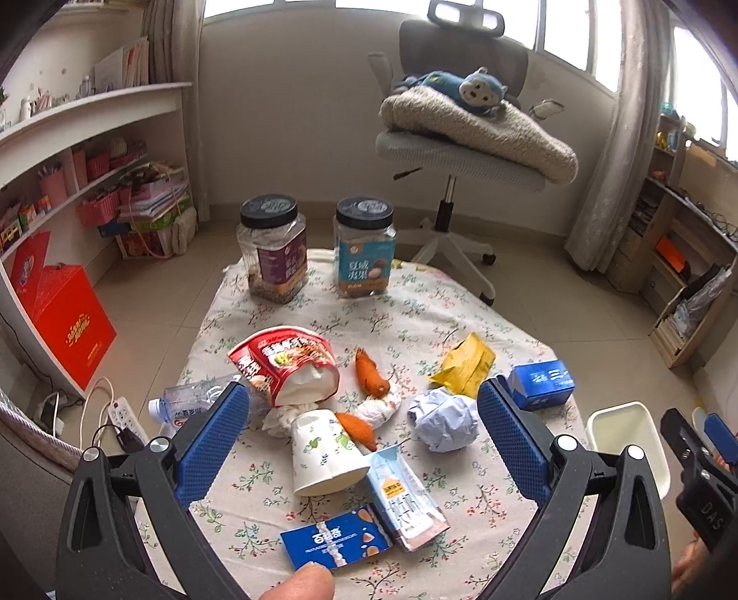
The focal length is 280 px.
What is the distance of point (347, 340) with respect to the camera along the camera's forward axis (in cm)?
43.8

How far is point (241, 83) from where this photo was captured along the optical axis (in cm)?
88.1

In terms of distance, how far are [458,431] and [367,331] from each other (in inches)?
8.75

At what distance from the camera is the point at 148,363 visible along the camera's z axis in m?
0.647

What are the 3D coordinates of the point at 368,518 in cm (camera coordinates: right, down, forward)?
(0.5, 21.6, 23.1)

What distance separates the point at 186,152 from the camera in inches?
38.04

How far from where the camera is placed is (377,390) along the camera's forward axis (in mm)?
341

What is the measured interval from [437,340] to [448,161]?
440mm

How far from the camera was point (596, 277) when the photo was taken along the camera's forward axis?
1247mm

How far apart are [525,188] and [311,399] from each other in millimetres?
714

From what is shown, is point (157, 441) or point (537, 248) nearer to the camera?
point (157, 441)

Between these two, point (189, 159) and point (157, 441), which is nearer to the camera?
point (157, 441)

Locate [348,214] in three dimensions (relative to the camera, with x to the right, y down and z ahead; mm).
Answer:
(-24, -140, 424)

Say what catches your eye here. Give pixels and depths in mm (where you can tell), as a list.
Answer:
- power strip (124, 415)
- milk carton (406, 498): 245 mm
- red noodle cup (286, 364): 298 mm
- plastic bottle (193, 401): 277 mm
- floral-cloth table (415, 314): 487 mm
- blue box (542, 385): 342 mm

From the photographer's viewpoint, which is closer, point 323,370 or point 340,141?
point 323,370

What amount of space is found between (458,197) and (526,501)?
4.378 ft

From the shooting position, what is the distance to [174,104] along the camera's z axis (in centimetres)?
76.1

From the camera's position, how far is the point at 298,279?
19.76 inches
